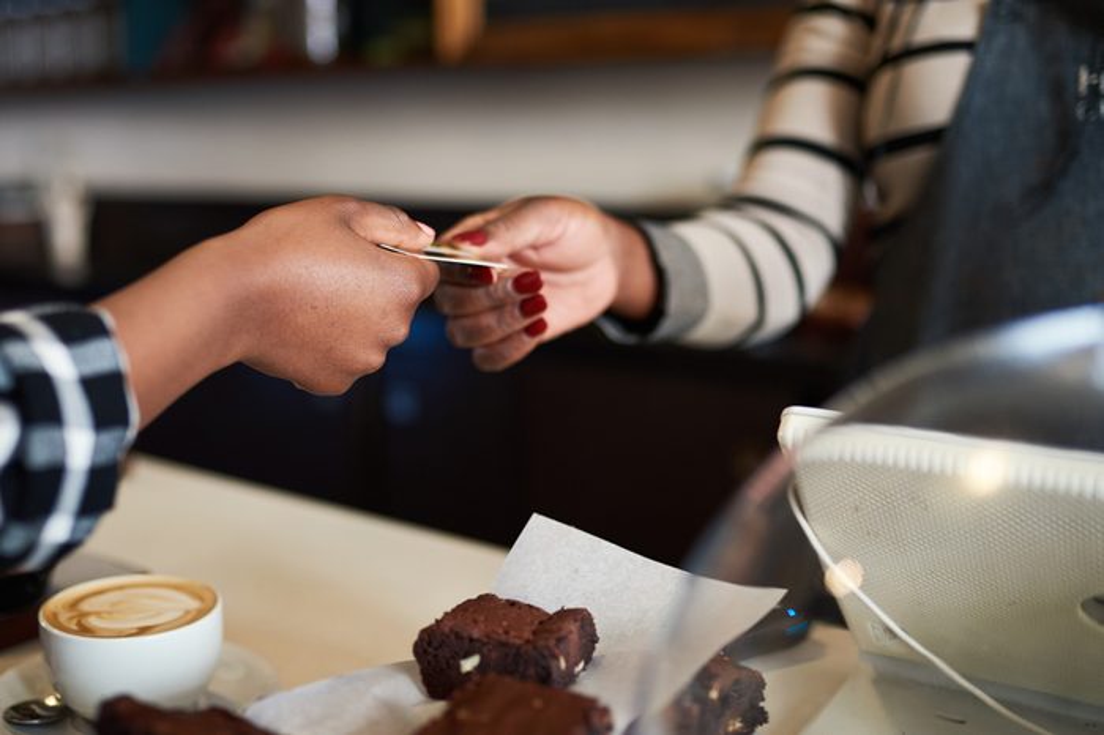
Give an estimate of the overall length of the brownie piece at x=503, y=644. In meters, please.
approx. 0.080 meters
What's the range from the camera to the white coffee cup (meters)?
approx. 0.796 meters
Range to the brownie piece at x=503, y=644 (meters)?
approx. 0.757 meters
